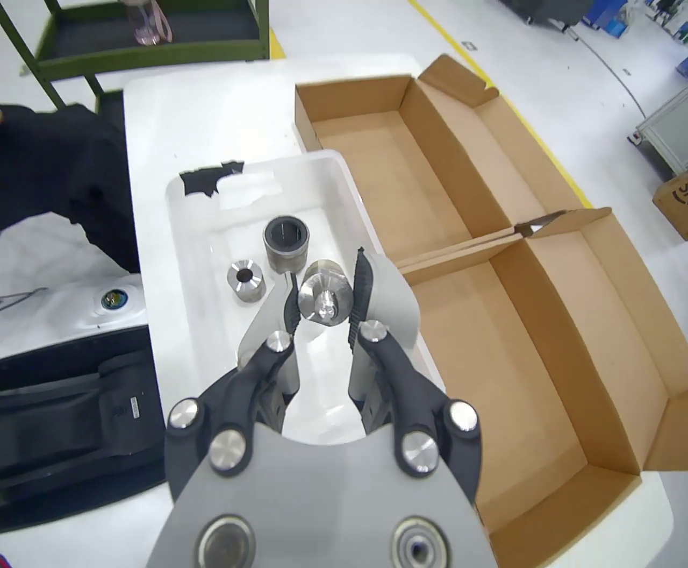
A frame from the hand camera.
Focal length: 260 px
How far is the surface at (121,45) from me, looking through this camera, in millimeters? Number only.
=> 679
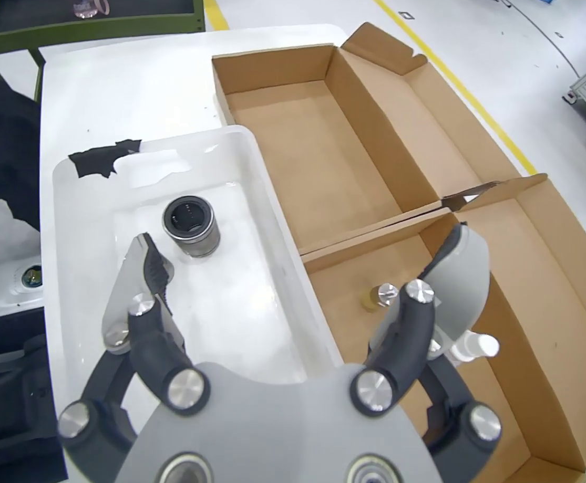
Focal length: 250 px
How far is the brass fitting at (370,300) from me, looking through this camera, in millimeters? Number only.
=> 305
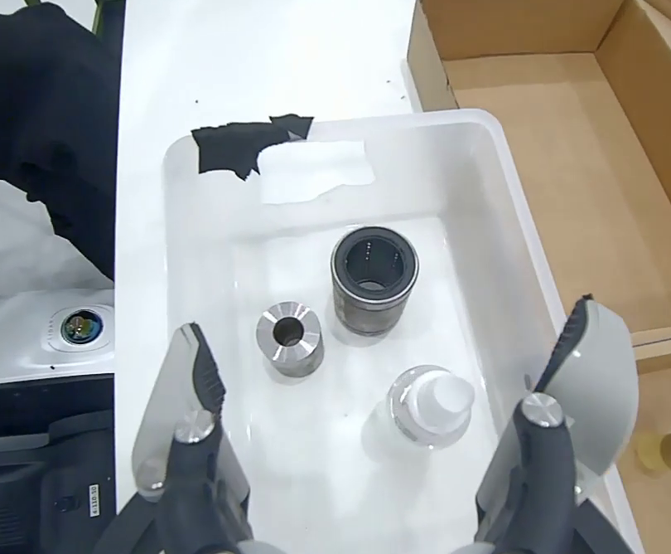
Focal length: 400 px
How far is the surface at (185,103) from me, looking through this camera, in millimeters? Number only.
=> 381
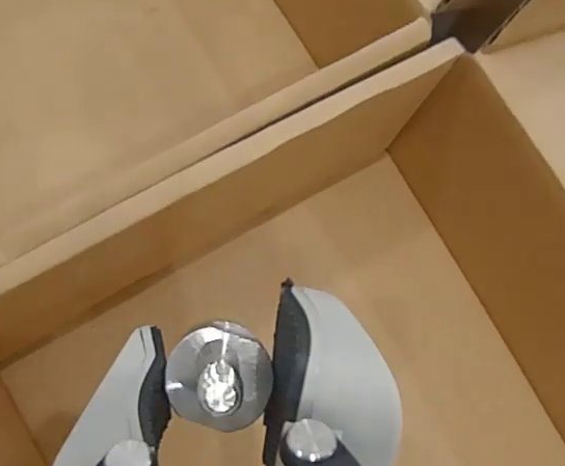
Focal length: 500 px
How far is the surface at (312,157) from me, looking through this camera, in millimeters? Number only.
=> 193
